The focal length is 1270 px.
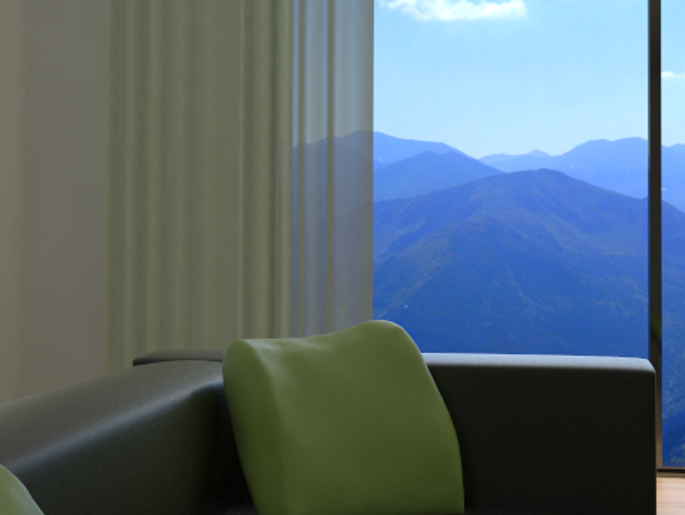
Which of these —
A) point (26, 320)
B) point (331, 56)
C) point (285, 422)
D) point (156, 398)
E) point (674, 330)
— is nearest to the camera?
point (156, 398)

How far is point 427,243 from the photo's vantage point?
425 inches

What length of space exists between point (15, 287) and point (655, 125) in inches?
98.5

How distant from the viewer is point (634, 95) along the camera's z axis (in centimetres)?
1065

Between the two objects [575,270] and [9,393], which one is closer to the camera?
[9,393]

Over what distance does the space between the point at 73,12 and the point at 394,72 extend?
601cm

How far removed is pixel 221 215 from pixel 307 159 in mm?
387

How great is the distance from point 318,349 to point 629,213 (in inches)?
345

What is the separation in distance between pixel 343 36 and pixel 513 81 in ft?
20.8

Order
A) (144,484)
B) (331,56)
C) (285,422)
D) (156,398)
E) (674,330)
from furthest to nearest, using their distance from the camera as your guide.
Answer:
1. (674,330)
2. (331,56)
3. (285,422)
4. (156,398)
5. (144,484)

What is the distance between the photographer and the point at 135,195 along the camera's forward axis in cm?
481

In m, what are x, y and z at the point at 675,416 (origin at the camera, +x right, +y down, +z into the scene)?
(2.80, 1.34, 10.63)

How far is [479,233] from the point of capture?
10.8m

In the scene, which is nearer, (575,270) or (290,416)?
(290,416)

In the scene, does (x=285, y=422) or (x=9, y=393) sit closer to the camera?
(x=285, y=422)

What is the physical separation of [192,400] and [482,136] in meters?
8.92

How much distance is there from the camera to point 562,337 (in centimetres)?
1076

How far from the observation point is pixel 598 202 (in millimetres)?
10709

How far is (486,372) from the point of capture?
7.84 feet

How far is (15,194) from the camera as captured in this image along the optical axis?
194 inches

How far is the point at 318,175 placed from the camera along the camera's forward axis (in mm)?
4700

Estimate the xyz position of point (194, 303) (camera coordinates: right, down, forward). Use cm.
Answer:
(-55, 17, 480)

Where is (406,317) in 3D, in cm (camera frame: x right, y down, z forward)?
(54, 51, 1080)
